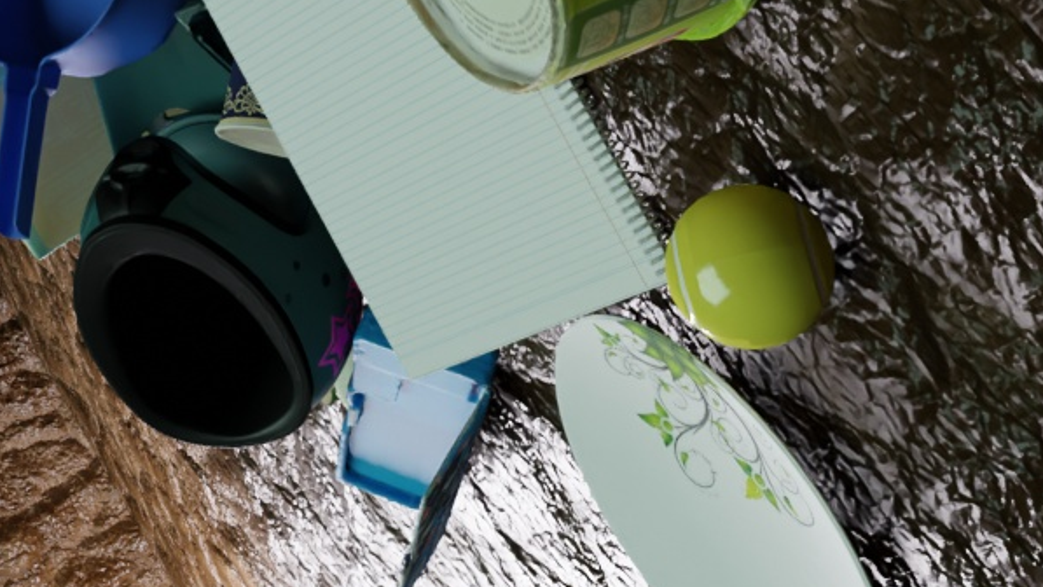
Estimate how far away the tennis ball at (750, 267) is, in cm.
63.8
